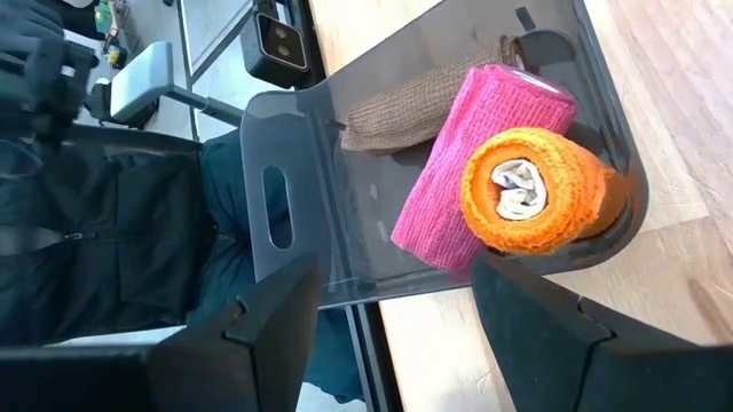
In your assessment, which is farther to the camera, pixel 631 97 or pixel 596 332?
pixel 631 97

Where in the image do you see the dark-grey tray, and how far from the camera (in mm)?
(343, 247), 278 mm

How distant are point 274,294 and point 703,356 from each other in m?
0.066

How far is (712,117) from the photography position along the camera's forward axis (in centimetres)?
15.7

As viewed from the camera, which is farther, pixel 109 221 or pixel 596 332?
pixel 109 221

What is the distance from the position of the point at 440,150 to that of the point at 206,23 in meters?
2.580

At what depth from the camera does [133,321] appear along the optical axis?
0.668 metres

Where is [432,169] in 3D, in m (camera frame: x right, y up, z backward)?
(0.032, 0.016, -0.176)

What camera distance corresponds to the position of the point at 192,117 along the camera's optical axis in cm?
225.8

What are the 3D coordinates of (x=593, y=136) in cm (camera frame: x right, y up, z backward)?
(11.4, 3.4, -18.4)

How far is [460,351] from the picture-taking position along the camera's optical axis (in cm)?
22.2

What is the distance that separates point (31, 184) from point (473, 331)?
2.303ft

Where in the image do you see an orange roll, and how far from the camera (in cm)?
(529, 188), 10.6 cm

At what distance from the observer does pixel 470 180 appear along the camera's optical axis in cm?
11.1

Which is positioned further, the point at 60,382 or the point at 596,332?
the point at 596,332

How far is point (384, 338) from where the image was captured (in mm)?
260

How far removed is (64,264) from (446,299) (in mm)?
648

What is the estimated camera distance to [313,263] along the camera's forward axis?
0.311 feet

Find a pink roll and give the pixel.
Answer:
[454, 182]

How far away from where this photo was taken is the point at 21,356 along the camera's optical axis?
0.034 meters
